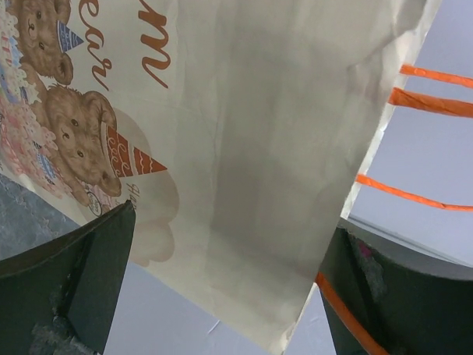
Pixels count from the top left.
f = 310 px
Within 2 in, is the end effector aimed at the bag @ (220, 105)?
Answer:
no
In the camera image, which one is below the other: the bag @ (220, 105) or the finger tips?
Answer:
the finger tips
